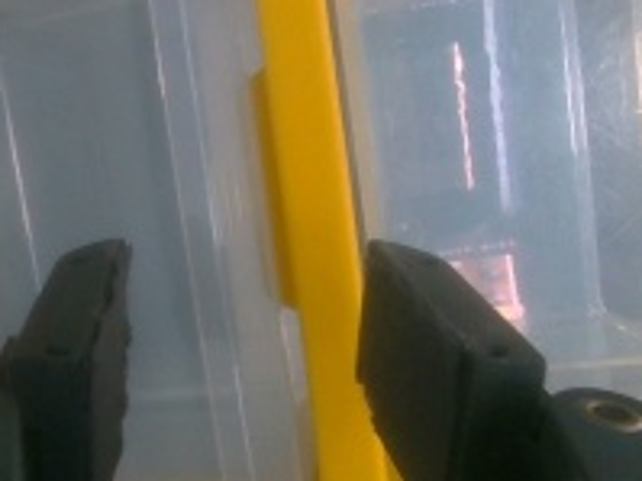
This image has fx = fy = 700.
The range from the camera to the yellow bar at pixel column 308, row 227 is 12cm.
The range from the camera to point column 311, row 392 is 12cm.
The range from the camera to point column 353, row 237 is 12cm.
